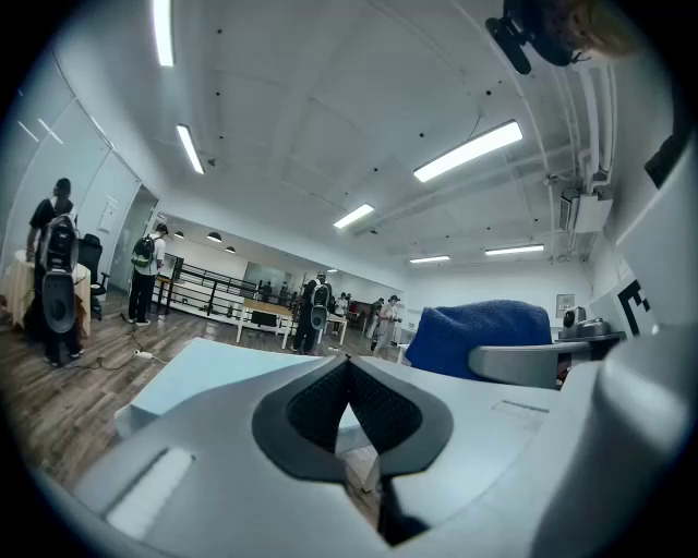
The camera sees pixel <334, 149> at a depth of 8.0 ft.
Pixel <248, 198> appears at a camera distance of 11.8 ft.
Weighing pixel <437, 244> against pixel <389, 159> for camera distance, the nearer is pixel <389, 159>.
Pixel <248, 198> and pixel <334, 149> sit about 8.4 ft from each other.
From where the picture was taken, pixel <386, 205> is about 11.5 ft away.
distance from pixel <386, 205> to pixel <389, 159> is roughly 4.0 ft
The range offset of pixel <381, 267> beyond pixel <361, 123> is 12.6 ft.
